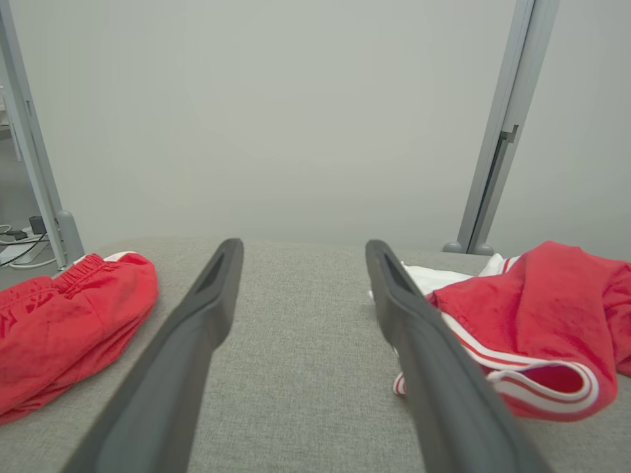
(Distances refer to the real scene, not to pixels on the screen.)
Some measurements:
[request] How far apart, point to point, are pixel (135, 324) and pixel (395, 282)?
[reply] about 25.1 centimetres
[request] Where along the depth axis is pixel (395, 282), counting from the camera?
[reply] about 8.9 centimetres
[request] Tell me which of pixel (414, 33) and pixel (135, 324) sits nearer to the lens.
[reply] pixel (135, 324)
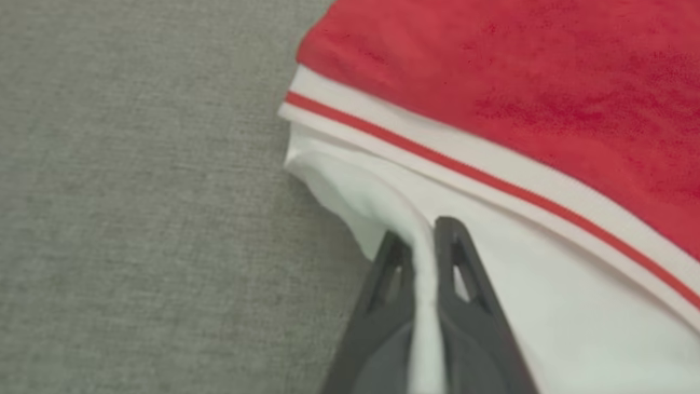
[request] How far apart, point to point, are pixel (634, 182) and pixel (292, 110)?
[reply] about 10.1 centimetres
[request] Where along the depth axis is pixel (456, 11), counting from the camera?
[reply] about 15.5 centimetres
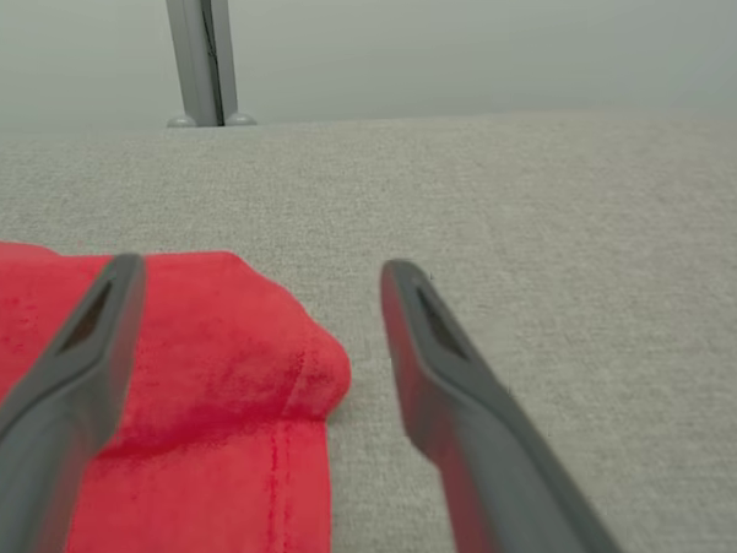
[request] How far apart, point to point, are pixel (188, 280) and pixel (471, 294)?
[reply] about 11.9 centimetres
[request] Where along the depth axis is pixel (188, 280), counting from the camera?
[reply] about 17.9 centimetres
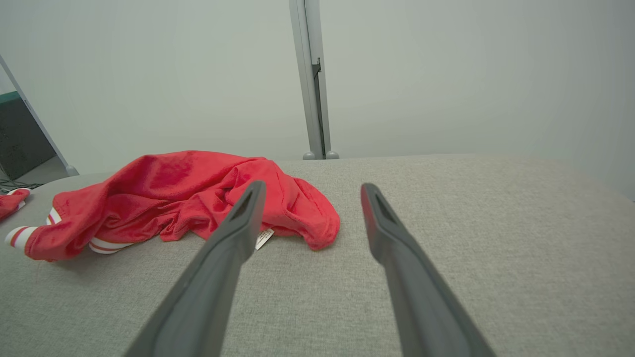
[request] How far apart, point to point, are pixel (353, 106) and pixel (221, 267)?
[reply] about 62.7 centimetres
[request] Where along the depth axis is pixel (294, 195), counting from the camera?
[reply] about 25.6 centimetres
